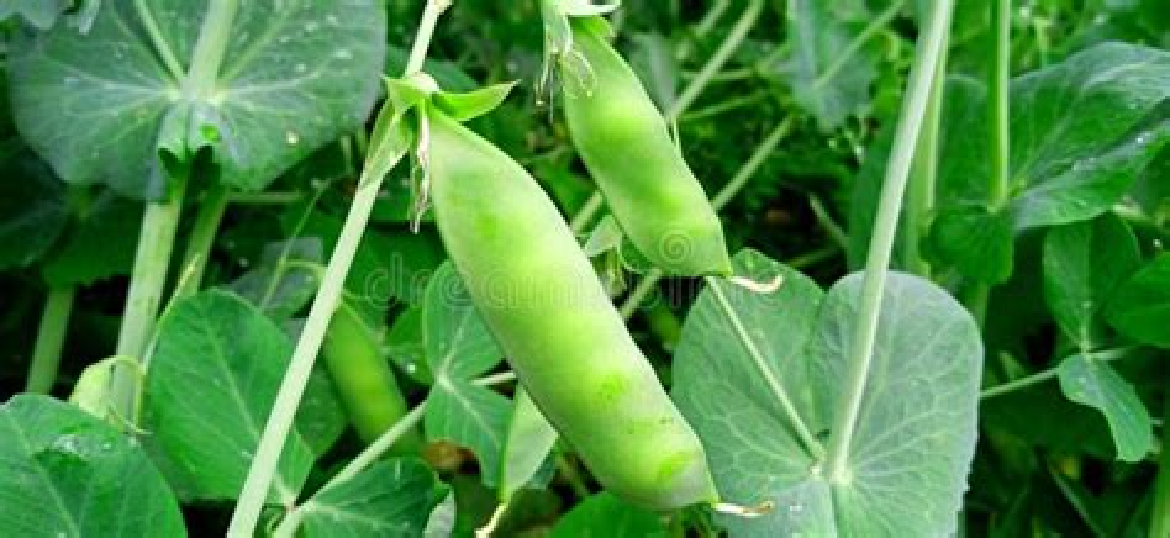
Report the depth value at the pea pod at (559, 322). Roughly is fine. around 40 cm
I'd like the distance from the camera to the green leaf at (218, 398). Roughly is fine. around 47 cm
What depth does the camera see the spot at (578, 317) at? Roughly is fine. around 40 cm
Give me the range from the camera to the spot at (714, 48). Roughly is fine. around 65 cm
the depth at the spot at (1040, 341)? Roughly is fine. around 57 cm
Depth estimate for the spot at (191, 450), please. Roughly is fine. around 47 cm
